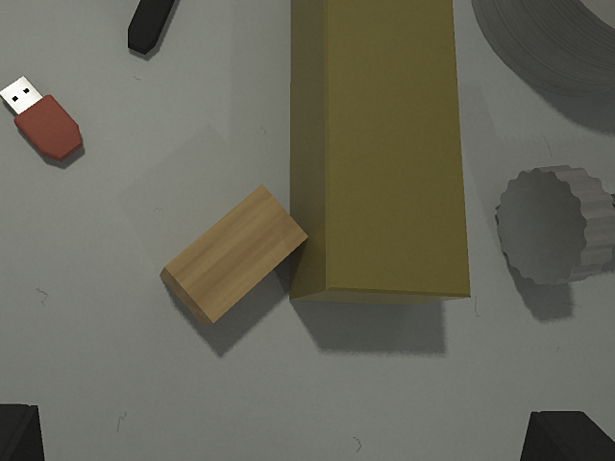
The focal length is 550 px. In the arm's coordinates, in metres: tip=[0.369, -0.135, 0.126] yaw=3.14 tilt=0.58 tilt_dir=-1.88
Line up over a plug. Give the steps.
Plug: pixel (42, 120)
Going straight down, the gripper lands at: (201, 394)
Offset right in the image ~ -0.064 m
Offset up in the image ~ 0.101 m
Image right, in the arm's axes = (cos(yaw), sin(yaw)) = (cos(3.14), sin(3.14)) = (-1.000, 0.002)
Image up, in the arm's axes = (-sin(yaw), cos(yaw)) = (-0.002, -1.000)
Move = offset right * image right + offset up * image up = -0.064 * (-1.000, 0.002) + 0.101 * (-0.002, -1.000) = (0.064, -0.101) m
New position = tip + move = (0.369, -0.135) + (0.064, -0.101) = (0.433, -0.236) m
Distance to move = sqrt(0.064**2 + (-0.101)**2) = 0.120 m
Already lined up (within 0.02 m)? 0.120 >= 0.02, so no
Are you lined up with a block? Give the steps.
Block: pixel (233, 255)
Going straight down, the gripper lands at: (201, 394)
Offset right in the image ~ 0.006 m
Offset up in the image ~ 0.049 m
Image right, in the arm's axes = (cos(yaw), sin(yaw)) = (cos(3.14), sin(3.14)) = (-1.000, 0.002)
Image up, in the arm's axes = (-sin(yaw), cos(yaw)) = (-0.002, -1.000)
Move = offset right * image right + offset up * image up = 0.006 * (-1.000, 0.002) + 0.049 * (-0.002, -1.000) = (-0.006, -0.049) m
New position = tip + move = (0.369, -0.135) + (-0.006, -0.049) = (0.363, -0.184) m
Distance to move = sqrt((-0.006)**2 + (-0.049)**2) = 0.049 m
Lined up (within 0.02 m)? 0.049 >= 0.02, so no
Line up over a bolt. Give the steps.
Bolt: pixel (563, 224)
Going straight down, the gripper lands at: (201, 394)
Offset right in the image ~ 0.133 m
Offset up in the image ~ 0.065 m
Image right, in the arm's axes = (cos(yaw), sin(yaw)) = (cos(3.14), sin(3.14)) = (-1.000, 0.002)
Image up, in the arm's axes = (-sin(yaw), cos(yaw)) = (-0.002, -1.000)
Move = offset right * image right + offset up * image up = 0.133 * (-1.000, 0.002) + 0.065 * (-0.002, -1.000) = (-0.133, -0.065) m
New position = tip + move = (0.369, -0.135) + (-0.133, -0.065) = (0.236, -0.200) m
Distance to move = sqrt((-0.133)**2 + (-0.065)**2) = 0.148 m
Already lined up (within 0.02 m)? 0.148 >= 0.02, so no
